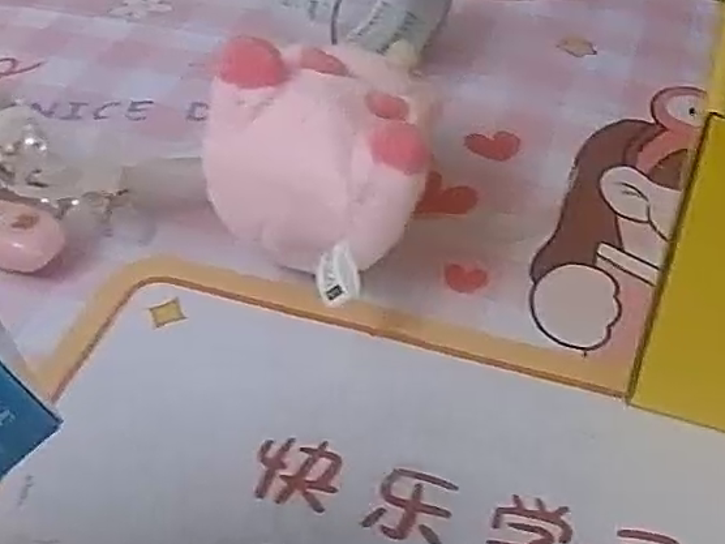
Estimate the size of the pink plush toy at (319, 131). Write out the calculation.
Actual size ≈ 8.1 cm
Edges: (302, 271), (330, 49)
Size in the image = √((330 - 302)² + (271 - 49)²) = 224 px
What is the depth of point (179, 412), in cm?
31.8
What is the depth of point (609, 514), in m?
0.297
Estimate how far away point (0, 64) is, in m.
0.474
